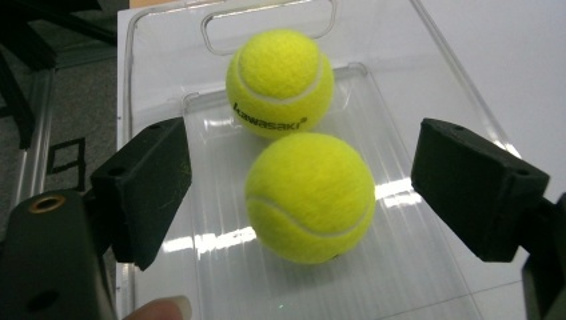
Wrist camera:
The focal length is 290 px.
The tennis ball @ [309, 183] is roughly 0.061 metres across.
